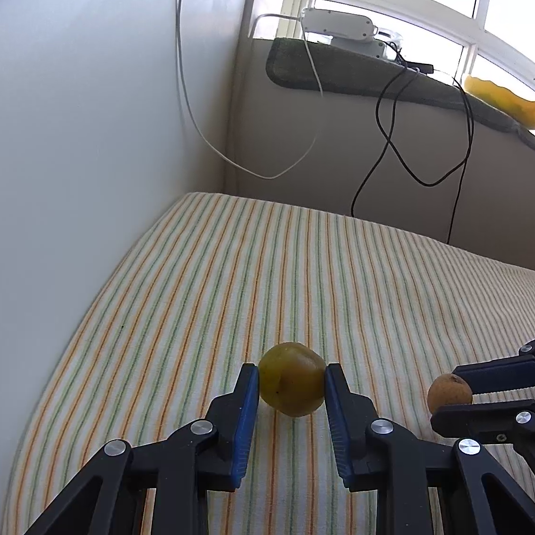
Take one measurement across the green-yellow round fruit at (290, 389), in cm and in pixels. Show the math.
Real size ≈ 3.3 cm
Edges: (289, 416), (293, 342)
Size in the image = √((293 − 289)² + (416 − 342)²) = 74 px
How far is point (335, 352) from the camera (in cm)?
17.1
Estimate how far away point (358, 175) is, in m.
0.425
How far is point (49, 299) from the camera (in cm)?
11.9
